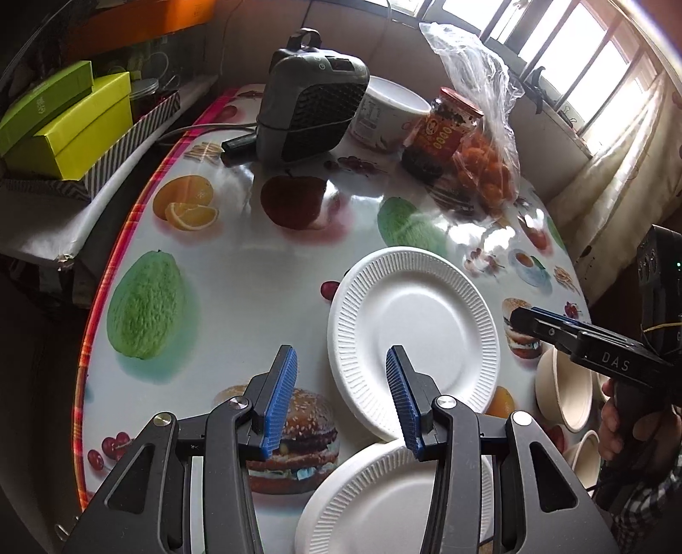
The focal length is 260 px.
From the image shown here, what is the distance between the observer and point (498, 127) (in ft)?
1.034

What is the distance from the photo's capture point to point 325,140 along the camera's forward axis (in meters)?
0.265

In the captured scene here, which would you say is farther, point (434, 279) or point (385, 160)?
point (385, 160)

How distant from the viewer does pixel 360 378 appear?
7.03 inches

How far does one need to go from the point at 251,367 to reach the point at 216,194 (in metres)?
0.171

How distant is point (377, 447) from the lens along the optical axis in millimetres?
155

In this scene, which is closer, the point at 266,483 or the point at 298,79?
the point at 266,483

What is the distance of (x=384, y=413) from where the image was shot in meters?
0.172

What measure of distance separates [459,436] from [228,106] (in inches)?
18.07

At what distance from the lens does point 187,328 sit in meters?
0.170

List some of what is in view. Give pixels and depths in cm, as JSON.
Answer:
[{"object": "grey fan heater", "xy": [307, 94], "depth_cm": 18.3}, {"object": "white tub", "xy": [388, 115], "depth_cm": 28.9}]

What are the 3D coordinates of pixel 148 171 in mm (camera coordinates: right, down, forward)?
(-290, -174, 292)

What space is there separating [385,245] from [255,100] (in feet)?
1.062

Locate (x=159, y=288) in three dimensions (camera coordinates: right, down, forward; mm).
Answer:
(-144, 2, 174)

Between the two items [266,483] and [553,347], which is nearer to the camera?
[266,483]

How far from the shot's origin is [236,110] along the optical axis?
0.306m

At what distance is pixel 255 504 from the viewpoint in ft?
0.418

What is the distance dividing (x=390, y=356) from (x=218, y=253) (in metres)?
0.165
